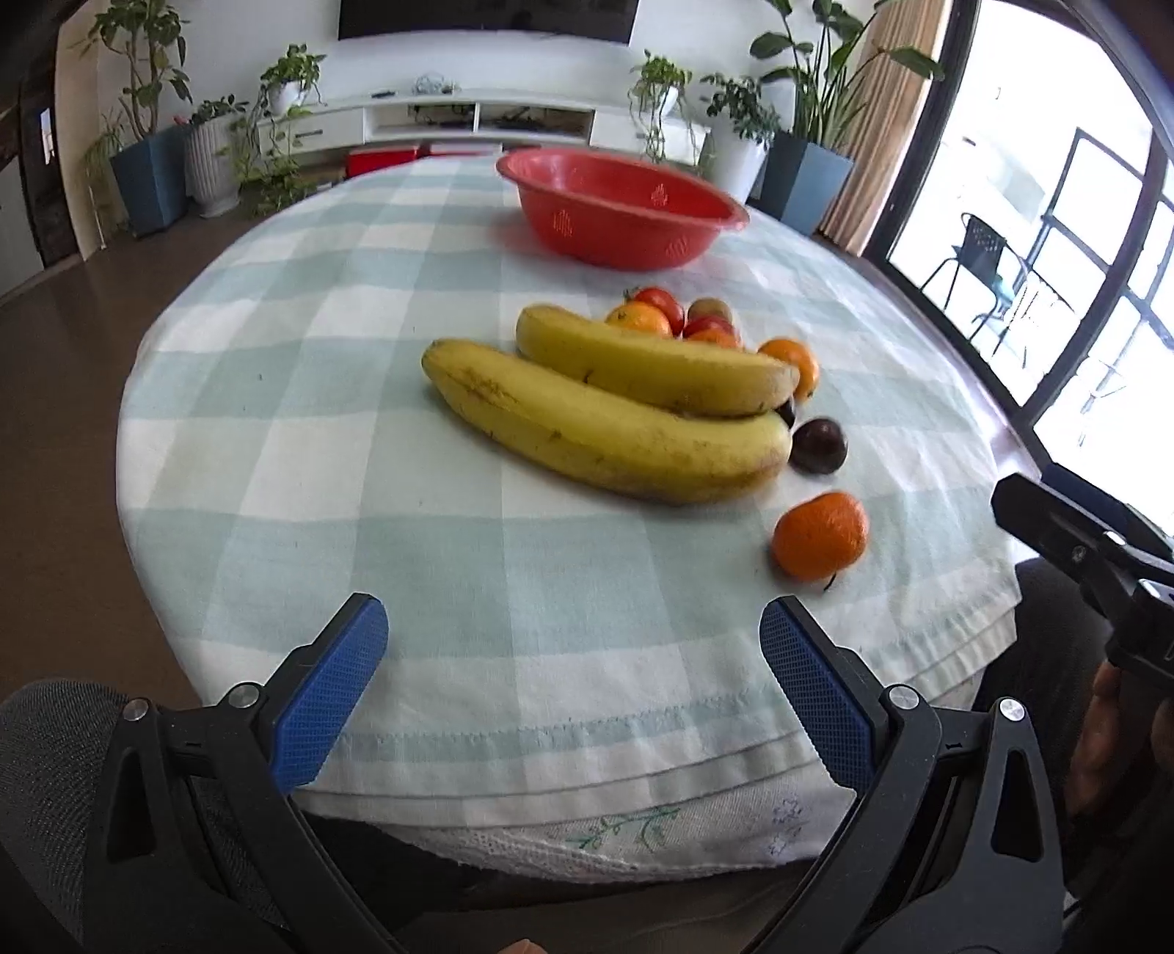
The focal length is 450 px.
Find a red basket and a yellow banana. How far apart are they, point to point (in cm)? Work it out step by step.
Red basket: at (605, 210), depth ≈ 25.2 cm
Yellow banana: at (601, 439), depth ≈ 15.9 cm
Offset in the image plane ≈ 15.3 cm
Depth offset = 25.2 - 15.9 = 9.3 cm
Straight-line distance = √(offset in the image plane² + depth offset²) = √(15.3² + 9.3²) = 17.9 cm
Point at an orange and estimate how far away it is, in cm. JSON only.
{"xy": [821, 538], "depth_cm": 14.1}
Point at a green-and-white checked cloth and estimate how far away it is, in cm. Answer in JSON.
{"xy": [572, 664], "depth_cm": 12.9}
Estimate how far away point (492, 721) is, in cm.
11.4
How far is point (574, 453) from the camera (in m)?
0.16
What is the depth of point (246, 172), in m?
1.34
